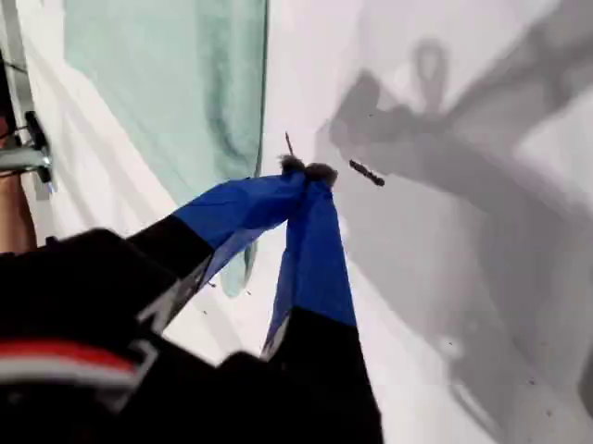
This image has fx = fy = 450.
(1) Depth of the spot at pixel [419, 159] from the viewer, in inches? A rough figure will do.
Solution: roughly 6 inches
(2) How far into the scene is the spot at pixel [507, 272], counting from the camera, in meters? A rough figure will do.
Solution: roughly 0.14 meters
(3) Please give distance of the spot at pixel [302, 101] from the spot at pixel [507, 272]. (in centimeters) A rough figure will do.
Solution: roughly 10 centimeters
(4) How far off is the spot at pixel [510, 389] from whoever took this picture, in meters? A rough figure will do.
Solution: roughly 0.15 meters
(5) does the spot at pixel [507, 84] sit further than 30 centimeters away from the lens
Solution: no
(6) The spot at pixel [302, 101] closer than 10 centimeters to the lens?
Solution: no
